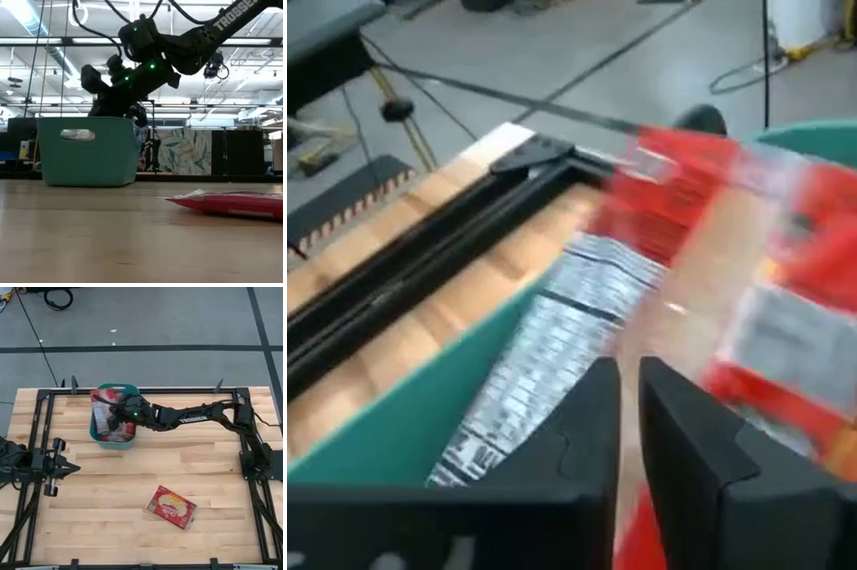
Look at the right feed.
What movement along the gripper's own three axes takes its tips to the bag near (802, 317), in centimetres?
Right 4.6 cm, up 0.2 cm, forward 2.6 cm
